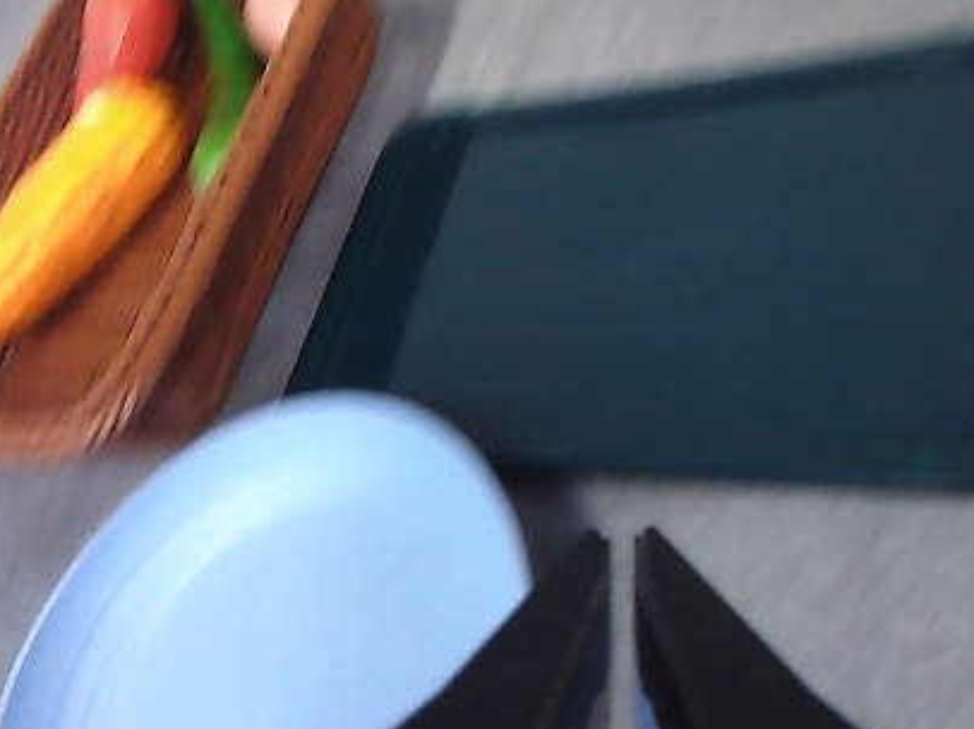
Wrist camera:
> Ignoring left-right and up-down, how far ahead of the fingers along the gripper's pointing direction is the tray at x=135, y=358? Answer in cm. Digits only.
23.3
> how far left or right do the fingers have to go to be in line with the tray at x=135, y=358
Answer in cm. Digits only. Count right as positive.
-16.4
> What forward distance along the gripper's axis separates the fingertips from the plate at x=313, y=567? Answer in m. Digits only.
0.203
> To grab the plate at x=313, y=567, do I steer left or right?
left
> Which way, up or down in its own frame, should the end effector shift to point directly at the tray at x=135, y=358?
down
